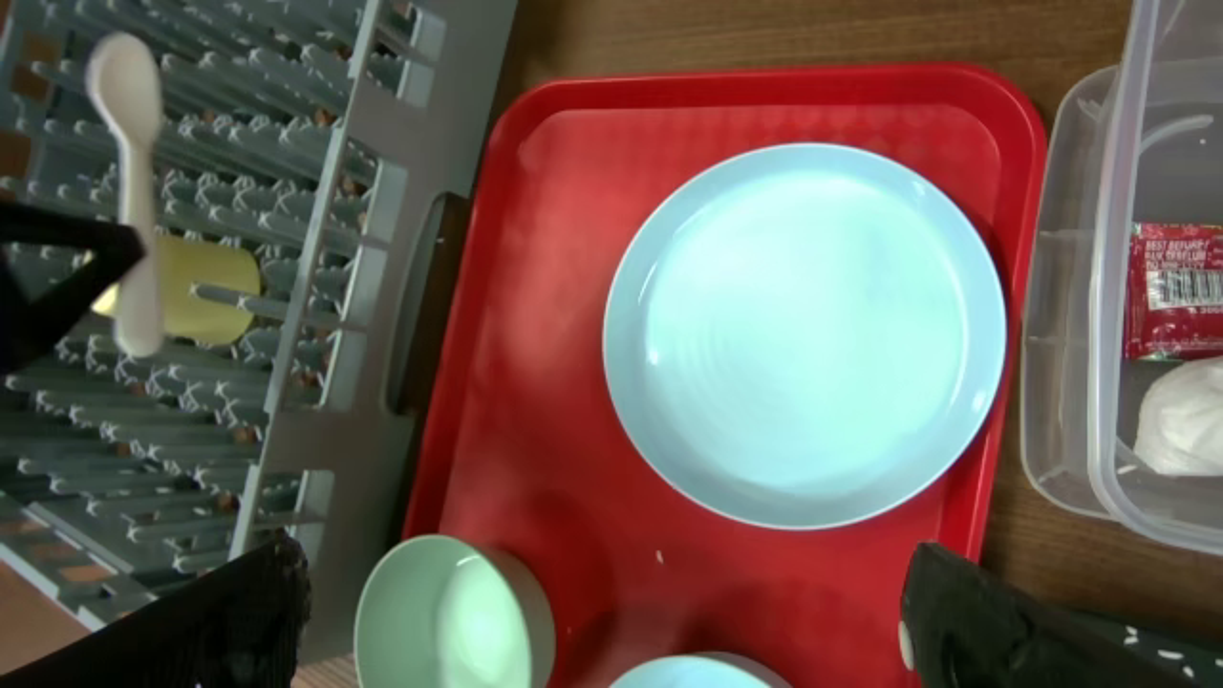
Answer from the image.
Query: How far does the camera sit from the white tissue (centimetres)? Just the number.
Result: 21.7
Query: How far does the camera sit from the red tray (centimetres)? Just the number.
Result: 32.1
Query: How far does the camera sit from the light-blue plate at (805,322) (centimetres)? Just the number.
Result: 30.7
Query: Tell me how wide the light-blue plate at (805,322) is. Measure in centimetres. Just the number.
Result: 18.6
